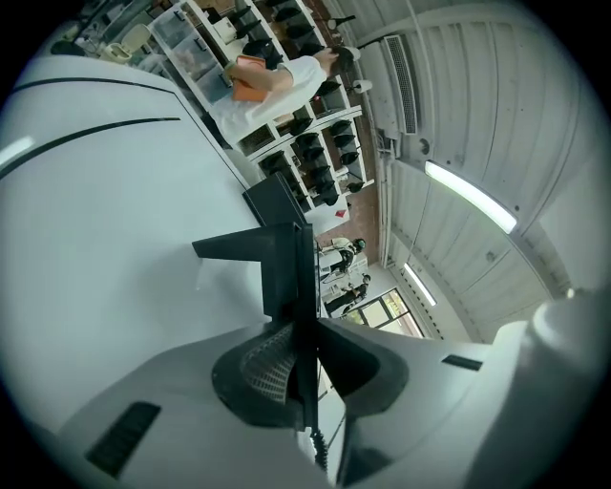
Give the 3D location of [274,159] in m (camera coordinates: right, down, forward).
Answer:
(-0.325, -0.922, 1.388)

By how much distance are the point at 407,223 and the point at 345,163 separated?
86.60 inches

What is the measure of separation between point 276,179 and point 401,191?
313.9 centimetres

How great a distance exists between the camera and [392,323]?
3.540 meters

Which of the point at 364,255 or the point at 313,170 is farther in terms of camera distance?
the point at 364,255

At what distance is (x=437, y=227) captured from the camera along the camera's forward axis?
6.526 feet

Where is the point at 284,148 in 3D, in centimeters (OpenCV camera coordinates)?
(-22.4, -103.6, 136.5)

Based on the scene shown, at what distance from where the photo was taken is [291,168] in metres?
1.564

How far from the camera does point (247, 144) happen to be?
154.3cm

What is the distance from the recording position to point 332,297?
12.442ft

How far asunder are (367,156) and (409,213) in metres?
1.461

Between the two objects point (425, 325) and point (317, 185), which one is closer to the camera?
point (317, 185)

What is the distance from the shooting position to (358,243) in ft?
6.773

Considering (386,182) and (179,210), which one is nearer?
(179,210)

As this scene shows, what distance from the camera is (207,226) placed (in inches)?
6.07

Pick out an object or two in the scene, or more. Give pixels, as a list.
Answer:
- handset (290, 272)

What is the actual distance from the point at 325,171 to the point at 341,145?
36.0 centimetres

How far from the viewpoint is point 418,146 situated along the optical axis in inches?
62.08
